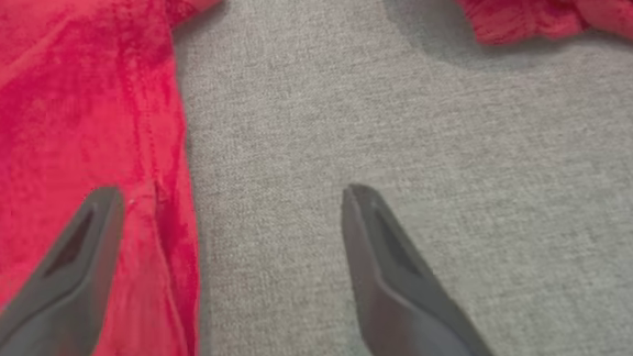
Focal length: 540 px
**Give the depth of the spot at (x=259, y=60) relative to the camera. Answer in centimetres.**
about 18 centimetres

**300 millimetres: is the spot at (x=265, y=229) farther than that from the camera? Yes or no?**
no

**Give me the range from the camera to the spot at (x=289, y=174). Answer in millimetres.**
about 156 millimetres

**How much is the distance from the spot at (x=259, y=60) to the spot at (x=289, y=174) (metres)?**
about 0.05 metres

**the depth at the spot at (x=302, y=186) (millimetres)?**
about 154 millimetres

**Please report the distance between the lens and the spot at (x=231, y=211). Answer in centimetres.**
about 15 centimetres

